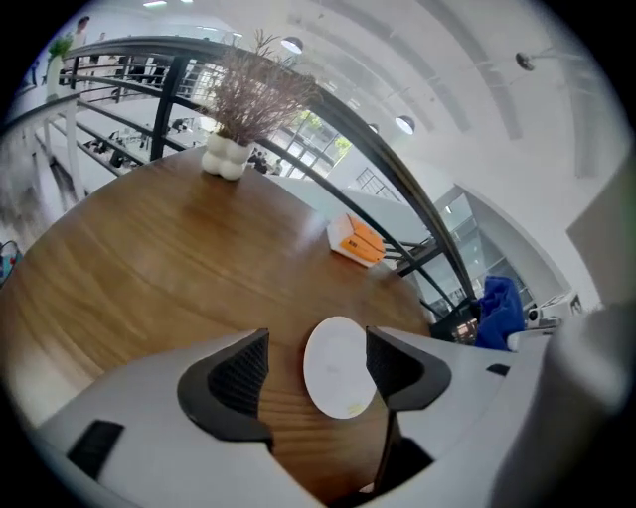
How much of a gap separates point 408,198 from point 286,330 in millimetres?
602

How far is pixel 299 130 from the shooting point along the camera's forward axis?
5690 millimetres

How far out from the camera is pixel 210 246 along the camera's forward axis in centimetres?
18.0

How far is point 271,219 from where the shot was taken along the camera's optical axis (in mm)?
292

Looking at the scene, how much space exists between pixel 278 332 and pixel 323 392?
100mm

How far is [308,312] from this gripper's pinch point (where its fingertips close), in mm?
120

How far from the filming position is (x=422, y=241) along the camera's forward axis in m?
2.46

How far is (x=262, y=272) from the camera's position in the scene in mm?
213

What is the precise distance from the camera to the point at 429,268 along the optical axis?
3896 mm

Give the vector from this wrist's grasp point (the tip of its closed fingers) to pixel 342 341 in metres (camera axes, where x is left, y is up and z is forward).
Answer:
(-0.032, -0.085, 0.114)

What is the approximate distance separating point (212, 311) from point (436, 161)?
5.00 metres

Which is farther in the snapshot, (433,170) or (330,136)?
(330,136)

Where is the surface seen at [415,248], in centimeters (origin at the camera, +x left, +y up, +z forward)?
(-185.1, 15.9, 254.2)

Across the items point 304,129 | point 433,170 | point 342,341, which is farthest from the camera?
point 304,129

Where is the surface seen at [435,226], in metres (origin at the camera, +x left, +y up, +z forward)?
(-0.529, 0.136, 0.566)

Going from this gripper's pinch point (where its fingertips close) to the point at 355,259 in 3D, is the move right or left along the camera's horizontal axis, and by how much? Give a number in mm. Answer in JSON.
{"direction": "right", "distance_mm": 94}

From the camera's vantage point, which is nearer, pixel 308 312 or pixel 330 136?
pixel 308 312

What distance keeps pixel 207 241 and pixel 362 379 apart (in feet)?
1.04

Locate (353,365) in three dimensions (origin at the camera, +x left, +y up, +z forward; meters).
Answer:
(-0.057, -0.175, 0.208)

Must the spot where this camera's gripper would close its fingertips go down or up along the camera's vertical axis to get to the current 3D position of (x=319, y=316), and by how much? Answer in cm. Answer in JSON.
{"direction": "down", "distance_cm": 4.2}

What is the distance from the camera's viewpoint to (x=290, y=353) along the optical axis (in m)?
0.17

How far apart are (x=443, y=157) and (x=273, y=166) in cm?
577.4

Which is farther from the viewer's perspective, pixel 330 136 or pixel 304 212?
pixel 330 136

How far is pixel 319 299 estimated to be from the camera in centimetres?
25.4

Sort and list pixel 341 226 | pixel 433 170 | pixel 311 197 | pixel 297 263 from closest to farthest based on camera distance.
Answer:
pixel 297 263, pixel 341 226, pixel 311 197, pixel 433 170

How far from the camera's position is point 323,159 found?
649.6cm

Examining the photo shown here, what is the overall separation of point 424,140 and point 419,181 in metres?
1.85
